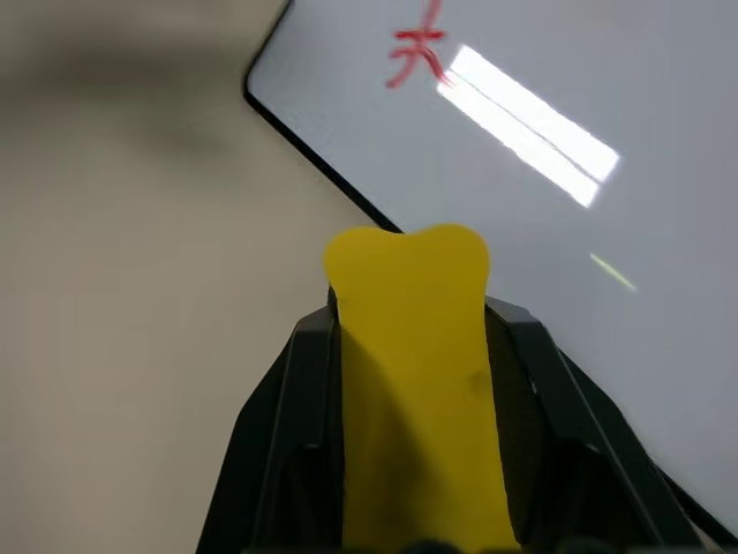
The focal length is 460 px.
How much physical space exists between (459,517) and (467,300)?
0.040 metres

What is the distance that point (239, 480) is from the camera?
0.195 ft

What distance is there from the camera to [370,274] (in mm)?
96

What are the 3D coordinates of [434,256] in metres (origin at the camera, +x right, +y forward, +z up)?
(0.015, 0.097, 0.004)

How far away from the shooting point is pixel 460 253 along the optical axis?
0.318 feet

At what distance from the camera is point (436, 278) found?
9.5 cm

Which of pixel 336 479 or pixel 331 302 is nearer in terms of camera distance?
pixel 336 479

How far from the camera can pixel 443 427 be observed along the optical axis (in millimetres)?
83

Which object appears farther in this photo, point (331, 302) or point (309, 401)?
point (331, 302)

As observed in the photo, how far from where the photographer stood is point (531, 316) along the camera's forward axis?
88 mm

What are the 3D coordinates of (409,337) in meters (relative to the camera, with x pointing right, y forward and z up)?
(0.009, 0.090, -0.012)

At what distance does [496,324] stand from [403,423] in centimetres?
2.6

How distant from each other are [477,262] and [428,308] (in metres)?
0.015

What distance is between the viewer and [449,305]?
0.303 feet

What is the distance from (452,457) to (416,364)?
0.058ft

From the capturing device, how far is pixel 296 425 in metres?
0.063

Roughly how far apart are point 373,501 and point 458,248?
2.07 inches

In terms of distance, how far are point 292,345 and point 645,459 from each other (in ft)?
0.182

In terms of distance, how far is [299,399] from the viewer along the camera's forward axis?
67mm

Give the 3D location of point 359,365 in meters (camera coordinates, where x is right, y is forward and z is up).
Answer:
(-0.001, 0.090, -0.017)

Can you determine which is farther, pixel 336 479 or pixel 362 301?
pixel 362 301
